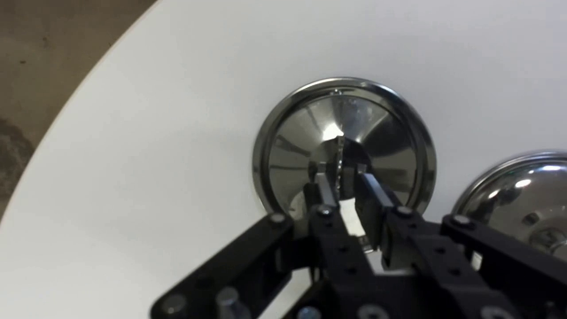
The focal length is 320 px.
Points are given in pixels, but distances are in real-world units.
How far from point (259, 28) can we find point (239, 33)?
12 millimetres

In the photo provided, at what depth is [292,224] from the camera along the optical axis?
0.389 feet

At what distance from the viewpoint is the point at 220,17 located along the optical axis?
0.188 m

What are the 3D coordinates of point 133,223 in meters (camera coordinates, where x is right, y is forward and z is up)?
(-0.102, 0.220, -0.042)

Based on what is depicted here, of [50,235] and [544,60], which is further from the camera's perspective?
[50,235]

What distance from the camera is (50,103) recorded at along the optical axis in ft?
3.776

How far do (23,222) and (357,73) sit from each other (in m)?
0.254

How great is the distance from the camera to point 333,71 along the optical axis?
7.15 inches

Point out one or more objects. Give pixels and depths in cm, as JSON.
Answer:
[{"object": "handle", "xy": [339, 152], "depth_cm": 18.1}, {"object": "tabletop", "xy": [168, 114], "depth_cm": 20.3}]

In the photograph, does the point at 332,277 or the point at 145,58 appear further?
the point at 145,58

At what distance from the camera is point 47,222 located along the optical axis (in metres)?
0.232

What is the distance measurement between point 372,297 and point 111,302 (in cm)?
22.4

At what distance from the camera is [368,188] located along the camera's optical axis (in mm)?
150

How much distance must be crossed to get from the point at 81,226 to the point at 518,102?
0.918ft

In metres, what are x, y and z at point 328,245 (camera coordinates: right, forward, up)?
(0.014, 0.101, -0.026)

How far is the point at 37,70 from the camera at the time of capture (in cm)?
114.1

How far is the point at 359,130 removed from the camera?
0.178m

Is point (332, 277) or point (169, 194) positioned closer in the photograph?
point (332, 277)
